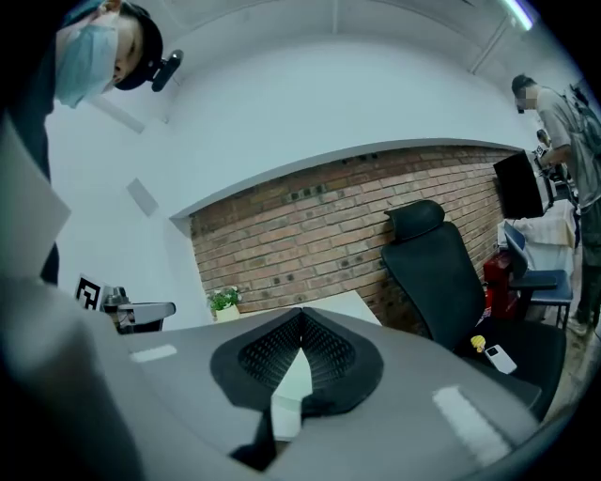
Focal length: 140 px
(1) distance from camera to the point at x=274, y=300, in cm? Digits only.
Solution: 72.3
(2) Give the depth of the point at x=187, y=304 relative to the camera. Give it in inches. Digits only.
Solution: 24.8
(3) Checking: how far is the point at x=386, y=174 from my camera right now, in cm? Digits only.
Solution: 69.3
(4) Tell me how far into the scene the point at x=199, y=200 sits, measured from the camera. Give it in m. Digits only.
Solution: 0.639
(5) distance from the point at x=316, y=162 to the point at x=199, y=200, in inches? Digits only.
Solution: 25.2
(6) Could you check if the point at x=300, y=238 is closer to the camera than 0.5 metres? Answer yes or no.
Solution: no
